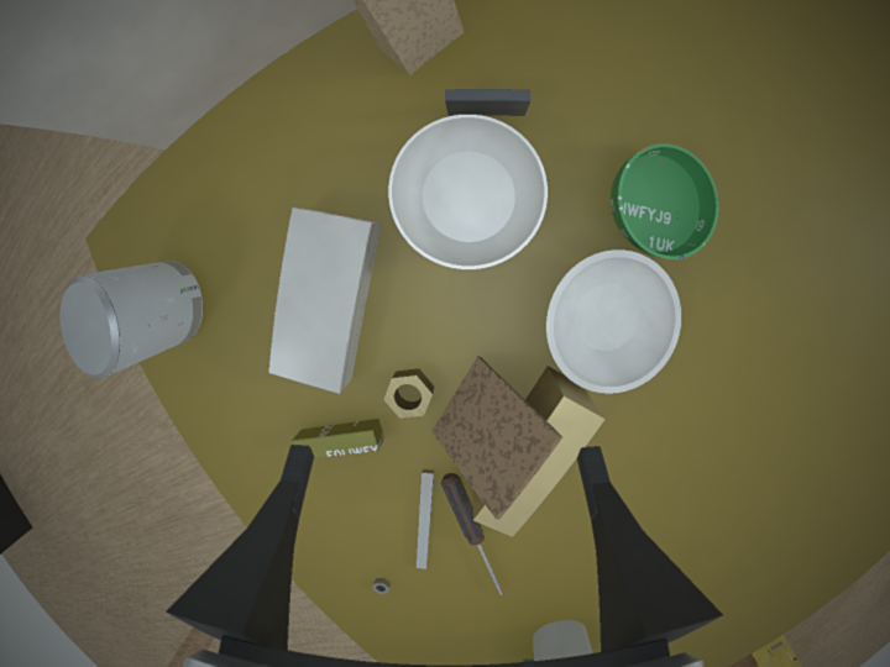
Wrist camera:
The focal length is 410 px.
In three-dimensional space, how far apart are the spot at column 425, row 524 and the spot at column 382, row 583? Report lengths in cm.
9.7
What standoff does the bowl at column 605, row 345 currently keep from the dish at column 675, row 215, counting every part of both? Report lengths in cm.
0.5
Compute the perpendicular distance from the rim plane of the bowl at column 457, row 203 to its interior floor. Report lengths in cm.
3.8
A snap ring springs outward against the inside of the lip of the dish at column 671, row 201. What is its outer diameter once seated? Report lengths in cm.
7.7
